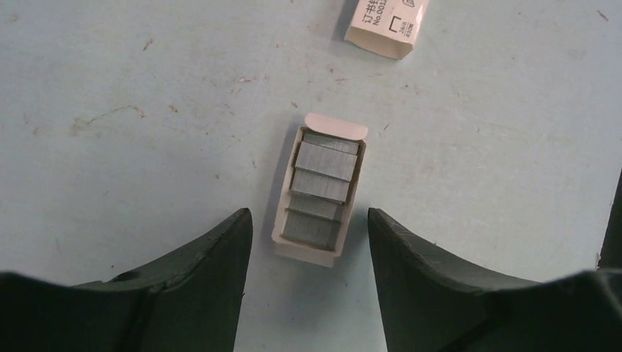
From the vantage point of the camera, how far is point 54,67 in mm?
167

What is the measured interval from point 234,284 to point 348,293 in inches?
2.48

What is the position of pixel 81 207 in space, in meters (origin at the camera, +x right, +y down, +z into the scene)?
(-0.121, 0.016, 0.163)

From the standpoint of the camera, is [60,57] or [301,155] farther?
[60,57]

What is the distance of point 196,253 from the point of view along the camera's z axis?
0.090 m

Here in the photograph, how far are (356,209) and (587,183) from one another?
0.365 ft

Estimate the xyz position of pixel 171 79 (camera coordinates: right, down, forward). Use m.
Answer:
(-0.074, -0.051, 0.163)

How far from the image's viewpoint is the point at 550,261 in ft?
0.488

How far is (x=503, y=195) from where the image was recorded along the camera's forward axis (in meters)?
0.151

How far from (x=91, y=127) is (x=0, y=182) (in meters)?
0.057

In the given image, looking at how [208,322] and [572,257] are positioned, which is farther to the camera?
[572,257]

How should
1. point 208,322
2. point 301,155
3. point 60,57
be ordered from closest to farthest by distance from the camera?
point 208,322 < point 301,155 < point 60,57

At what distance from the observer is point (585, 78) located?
0.152 metres

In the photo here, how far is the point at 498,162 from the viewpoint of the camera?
5.99 inches

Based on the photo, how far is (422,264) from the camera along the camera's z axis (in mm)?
81

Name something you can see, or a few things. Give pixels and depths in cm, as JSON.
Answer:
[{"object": "small open white card tray", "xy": [281, 229], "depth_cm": 15.5}]

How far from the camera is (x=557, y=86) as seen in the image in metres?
0.152

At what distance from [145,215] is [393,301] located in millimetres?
128
